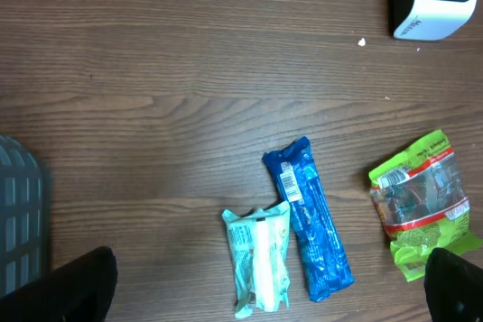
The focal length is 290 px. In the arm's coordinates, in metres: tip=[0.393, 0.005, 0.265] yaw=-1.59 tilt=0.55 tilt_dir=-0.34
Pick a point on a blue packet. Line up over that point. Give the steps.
Blue packet: pixel (290, 164)
Spot straight below the gripper: (221, 201)
Gap right in the picture ≈ 0.078 m
Gap up in the picture ≈ 0.047 m
Picture right, in the arm's axes = (cos(yaw), sin(yaw)) = (cos(-1.59), sin(-1.59)) = (-0.019, -1.000)
Picture up, in the arm's axes = (-sin(yaw), cos(yaw)) = (1.000, -0.019)
Move = gap right * picture right + gap up * picture up = 0.078 * (-0.019, -1.000) + 0.047 * (1.000, -0.019) = (0.046, -0.079) m
Target = tip + move = (0.393, 0.005) + (0.046, -0.079) = (0.439, -0.074) m
Distance to move = sqrt(0.046^2 + (-0.079)^2) = 0.091 m
Lined up before the move (within 0.02 m)? 0.091 >= 0.02, so no
